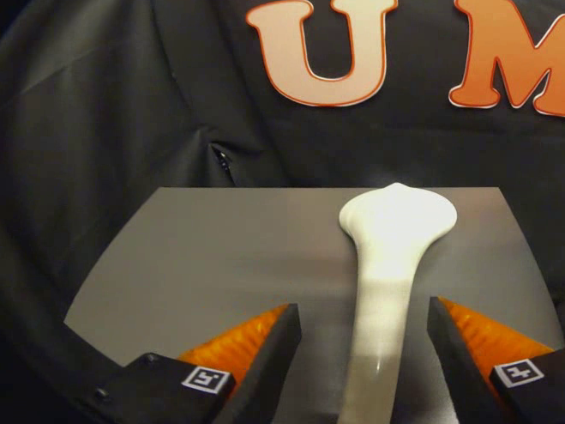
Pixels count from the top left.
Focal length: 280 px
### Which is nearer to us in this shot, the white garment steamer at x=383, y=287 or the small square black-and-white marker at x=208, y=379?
The small square black-and-white marker.

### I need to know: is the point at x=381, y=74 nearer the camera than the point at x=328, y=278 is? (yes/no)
No.

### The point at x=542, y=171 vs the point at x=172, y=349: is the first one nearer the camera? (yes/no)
No.

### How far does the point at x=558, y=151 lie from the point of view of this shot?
45.9 cm.

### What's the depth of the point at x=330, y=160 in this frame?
85.2 cm.

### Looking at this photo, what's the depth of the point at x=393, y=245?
22.7 cm.

